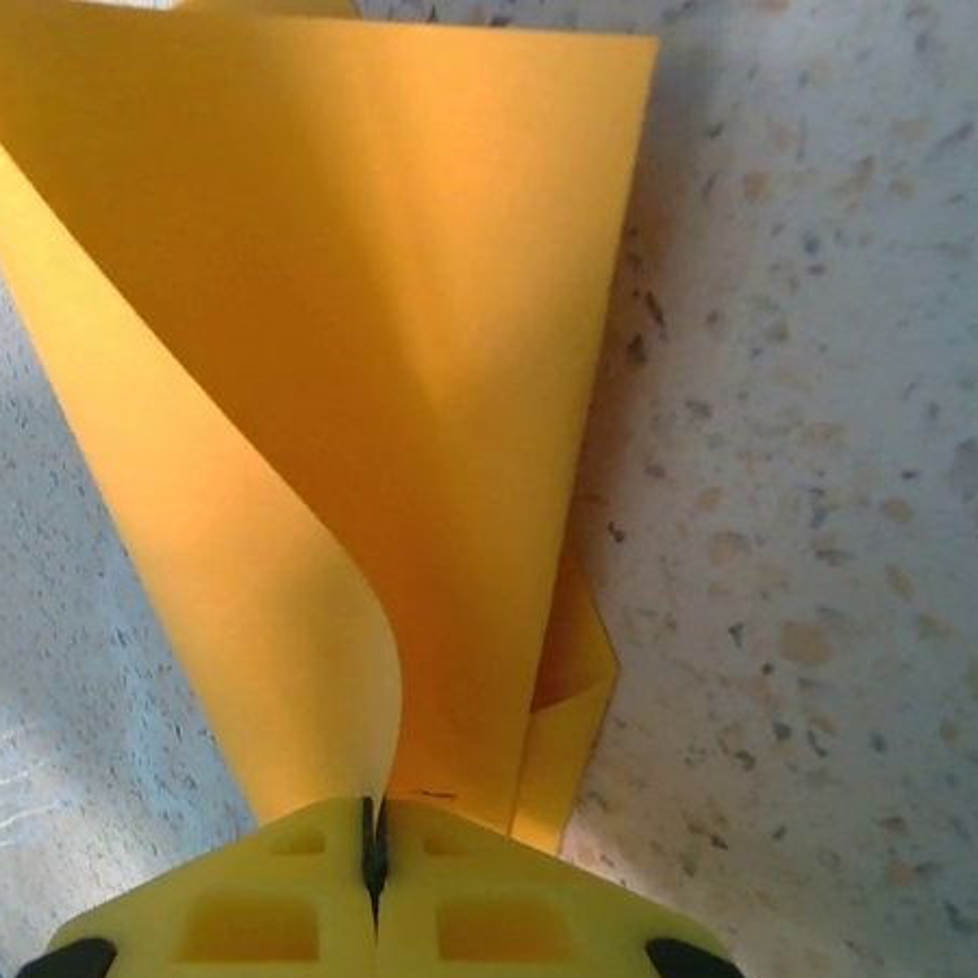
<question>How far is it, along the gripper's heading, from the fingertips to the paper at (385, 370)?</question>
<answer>2 centimeters.</answer>
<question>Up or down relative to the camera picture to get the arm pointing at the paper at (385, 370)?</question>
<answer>Up.</answer>
